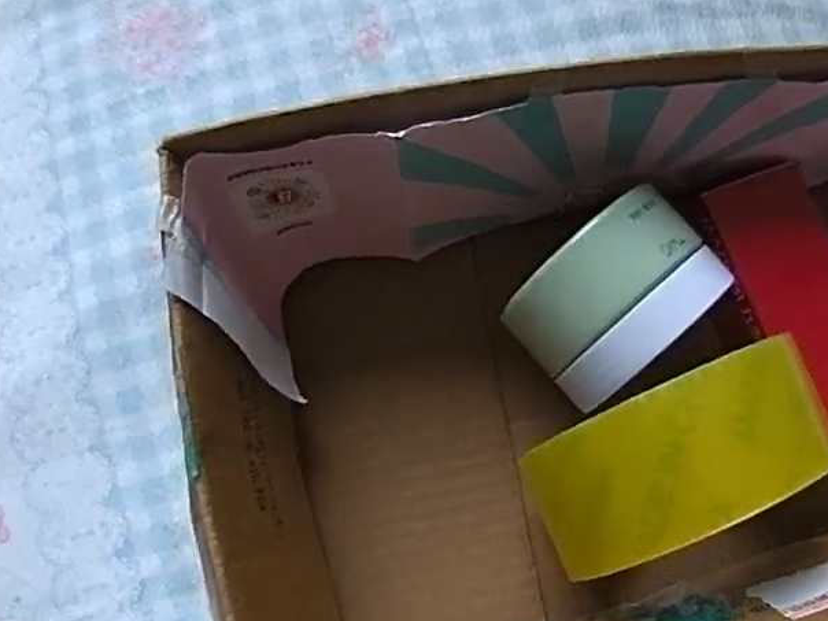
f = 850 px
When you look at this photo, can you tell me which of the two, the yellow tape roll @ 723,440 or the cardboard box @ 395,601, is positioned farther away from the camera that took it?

cardboard box

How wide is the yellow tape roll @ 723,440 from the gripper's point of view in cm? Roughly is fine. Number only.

4

